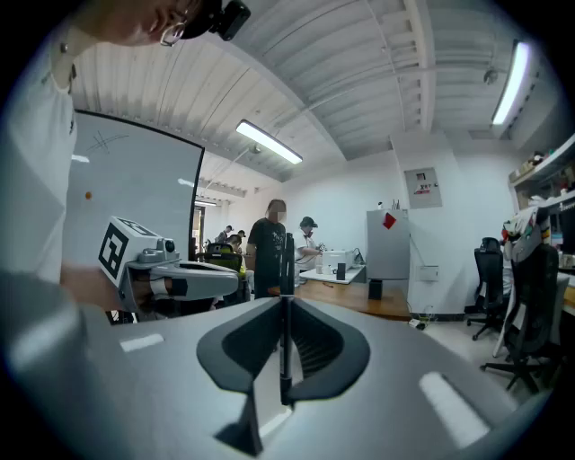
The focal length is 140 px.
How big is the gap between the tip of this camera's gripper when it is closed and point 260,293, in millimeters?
1276

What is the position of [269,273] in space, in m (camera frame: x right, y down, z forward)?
(-0.186, 0.422, 1.237)

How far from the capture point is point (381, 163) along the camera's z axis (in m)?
1.982

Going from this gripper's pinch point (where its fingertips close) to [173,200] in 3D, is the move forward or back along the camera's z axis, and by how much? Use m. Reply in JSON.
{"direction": "forward", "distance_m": 0.491}

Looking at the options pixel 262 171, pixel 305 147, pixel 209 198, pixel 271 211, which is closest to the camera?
pixel 271 211

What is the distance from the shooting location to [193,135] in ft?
5.869

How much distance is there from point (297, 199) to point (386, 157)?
200.6 centimetres

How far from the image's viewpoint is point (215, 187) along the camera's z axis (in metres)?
3.826

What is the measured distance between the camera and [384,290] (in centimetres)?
93.1

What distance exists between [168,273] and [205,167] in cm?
368.5

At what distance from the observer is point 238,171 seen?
10.444ft

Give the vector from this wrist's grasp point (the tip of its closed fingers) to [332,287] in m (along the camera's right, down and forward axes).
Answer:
(0.390, 0.461, 0.990)

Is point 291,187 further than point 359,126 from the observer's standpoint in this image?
Yes

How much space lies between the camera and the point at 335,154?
2519 millimetres

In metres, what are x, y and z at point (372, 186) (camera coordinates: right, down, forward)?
(1.453, -0.740, 2.087)

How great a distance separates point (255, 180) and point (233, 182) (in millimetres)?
738

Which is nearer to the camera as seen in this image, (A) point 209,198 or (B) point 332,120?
(B) point 332,120

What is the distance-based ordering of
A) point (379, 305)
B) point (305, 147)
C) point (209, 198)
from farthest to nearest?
point (209, 198) > point (305, 147) > point (379, 305)

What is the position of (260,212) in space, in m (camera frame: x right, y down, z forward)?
(-0.857, -0.492, 3.979)

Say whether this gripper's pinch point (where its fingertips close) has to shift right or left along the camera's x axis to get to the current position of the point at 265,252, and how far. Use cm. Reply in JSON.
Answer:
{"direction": "left", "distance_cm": 21.2}

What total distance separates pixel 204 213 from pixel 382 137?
5.862 metres

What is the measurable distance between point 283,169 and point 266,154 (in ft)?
2.322

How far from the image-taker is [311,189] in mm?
2893

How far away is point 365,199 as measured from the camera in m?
2.161

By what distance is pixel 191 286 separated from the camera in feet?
0.408

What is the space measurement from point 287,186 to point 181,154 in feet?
9.470

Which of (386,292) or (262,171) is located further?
(262,171)
